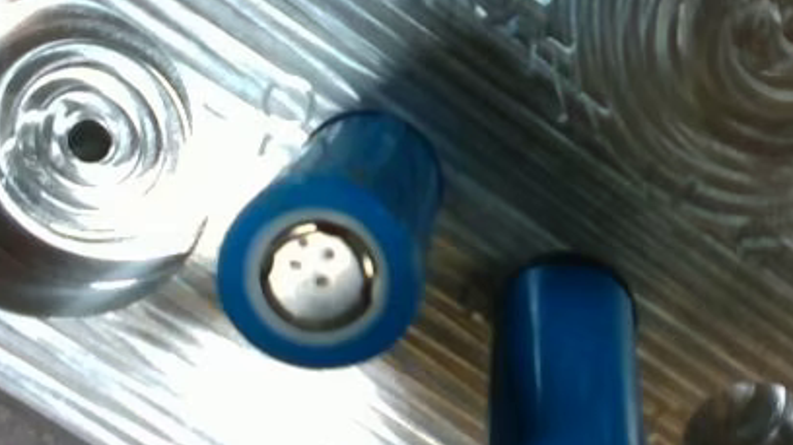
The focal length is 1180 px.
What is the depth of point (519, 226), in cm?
15.3
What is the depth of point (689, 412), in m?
0.159
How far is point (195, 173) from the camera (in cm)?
15.2
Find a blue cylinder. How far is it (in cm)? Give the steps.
Position in the image: (325, 253)
Endpoints: (275, 181), (415, 313)
Apparent size = √((415 - 275)² + (313 - 181)²) = 192 px
Physical size ≈ 1.7 cm
Distance from the camera = focal length · physical size / apparent size = 1180 · 1.7 / 192 = 10.4 cm
